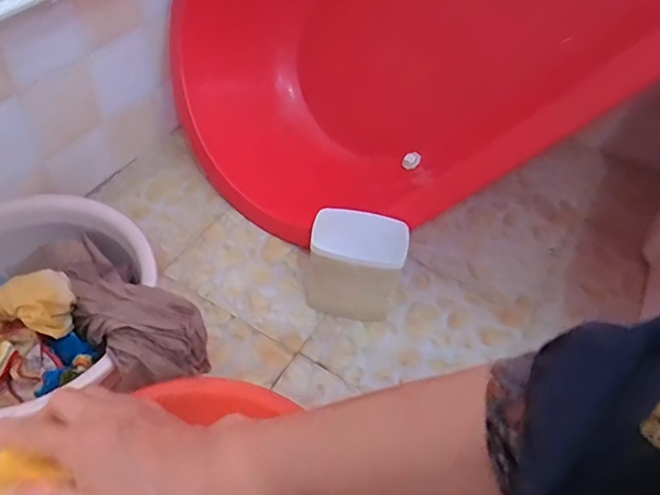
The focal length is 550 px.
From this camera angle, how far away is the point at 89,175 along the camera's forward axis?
1025mm

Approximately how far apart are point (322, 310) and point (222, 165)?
341 mm

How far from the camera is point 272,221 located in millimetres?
1045

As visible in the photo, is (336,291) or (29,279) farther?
(336,291)

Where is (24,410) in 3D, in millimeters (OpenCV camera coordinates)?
(-376, 201, 641)

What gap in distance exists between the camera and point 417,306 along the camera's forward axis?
3.180 feet

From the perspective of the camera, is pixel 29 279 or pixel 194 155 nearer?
pixel 29 279

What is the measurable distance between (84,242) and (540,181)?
2.899 ft

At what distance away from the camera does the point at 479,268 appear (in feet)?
3.459

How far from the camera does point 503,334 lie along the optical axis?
3.078ft

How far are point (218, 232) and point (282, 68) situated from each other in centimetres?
36.4

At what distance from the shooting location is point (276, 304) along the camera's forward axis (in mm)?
952

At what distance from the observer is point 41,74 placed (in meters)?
0.852

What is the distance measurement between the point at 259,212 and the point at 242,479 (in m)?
0.755

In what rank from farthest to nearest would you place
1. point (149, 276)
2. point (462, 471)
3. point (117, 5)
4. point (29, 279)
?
point (117, 5) → point (149, 276) → point (29, 279) → point (462, 471)

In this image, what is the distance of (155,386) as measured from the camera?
691mm

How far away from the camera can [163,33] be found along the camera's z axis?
0.977m

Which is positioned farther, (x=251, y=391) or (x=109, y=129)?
(x=109, y=129)

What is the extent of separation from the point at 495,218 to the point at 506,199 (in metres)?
0.043

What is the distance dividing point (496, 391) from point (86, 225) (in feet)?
2.445

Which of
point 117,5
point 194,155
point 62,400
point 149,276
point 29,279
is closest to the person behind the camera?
point 62,400

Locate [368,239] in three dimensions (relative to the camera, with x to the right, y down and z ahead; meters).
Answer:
(0.058, -0.012, 0.854)

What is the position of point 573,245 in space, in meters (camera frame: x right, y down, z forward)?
(0.454, -0.003, 1.085)
